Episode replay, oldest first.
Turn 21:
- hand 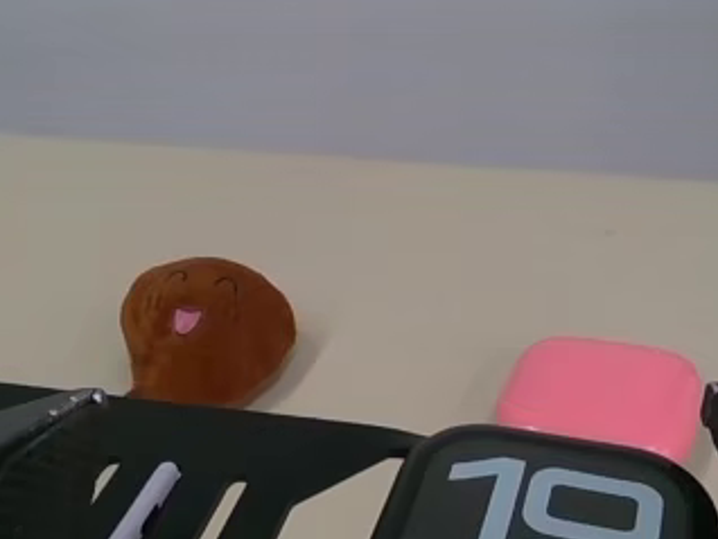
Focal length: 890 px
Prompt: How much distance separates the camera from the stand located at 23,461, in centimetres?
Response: 7.5

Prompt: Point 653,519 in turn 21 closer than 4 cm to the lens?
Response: no

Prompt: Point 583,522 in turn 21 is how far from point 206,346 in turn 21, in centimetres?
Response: 32.2

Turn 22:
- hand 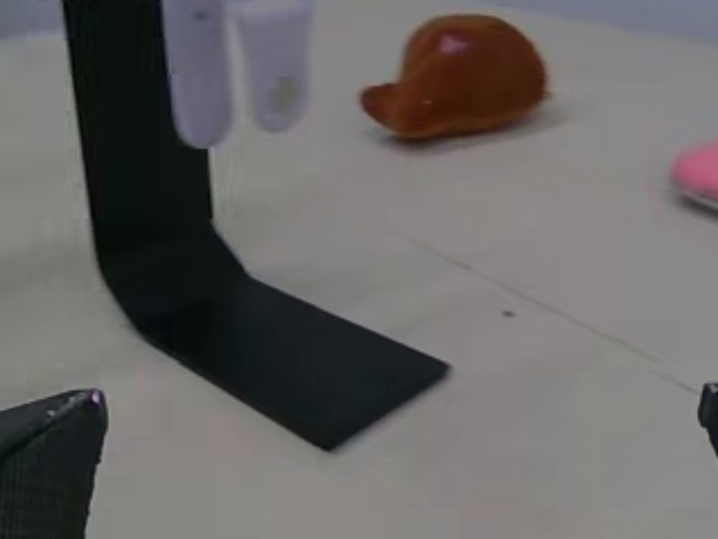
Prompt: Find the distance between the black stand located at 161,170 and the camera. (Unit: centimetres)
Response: 29.8

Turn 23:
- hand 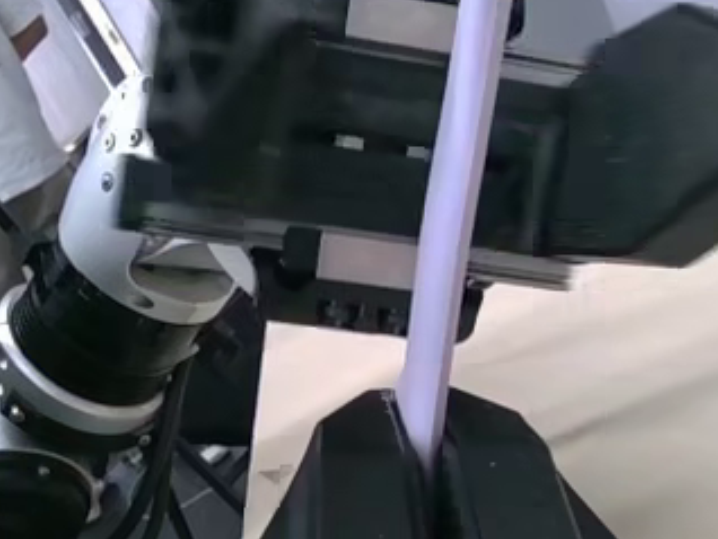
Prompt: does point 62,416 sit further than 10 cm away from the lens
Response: yes

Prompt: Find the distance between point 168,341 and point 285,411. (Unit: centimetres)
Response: 16.2

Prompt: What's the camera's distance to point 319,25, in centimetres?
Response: 13.4

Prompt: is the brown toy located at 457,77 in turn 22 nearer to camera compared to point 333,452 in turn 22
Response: no

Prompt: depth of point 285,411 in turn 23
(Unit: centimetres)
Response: 43.3

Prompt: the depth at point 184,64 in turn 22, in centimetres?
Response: 24.7

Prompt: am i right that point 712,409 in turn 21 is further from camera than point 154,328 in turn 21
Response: no

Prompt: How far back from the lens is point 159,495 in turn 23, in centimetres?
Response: 33.6

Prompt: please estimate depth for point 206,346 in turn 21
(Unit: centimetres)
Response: 40.1

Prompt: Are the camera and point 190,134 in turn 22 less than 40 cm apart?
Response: yes

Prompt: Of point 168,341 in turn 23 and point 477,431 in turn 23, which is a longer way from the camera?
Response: point 168,341 in turn 23

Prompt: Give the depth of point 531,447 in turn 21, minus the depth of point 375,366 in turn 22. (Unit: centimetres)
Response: -17.3

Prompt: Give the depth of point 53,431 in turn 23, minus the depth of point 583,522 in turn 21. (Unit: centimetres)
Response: 20.2

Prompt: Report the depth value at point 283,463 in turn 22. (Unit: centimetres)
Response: 23.5

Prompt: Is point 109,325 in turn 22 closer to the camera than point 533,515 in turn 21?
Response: no

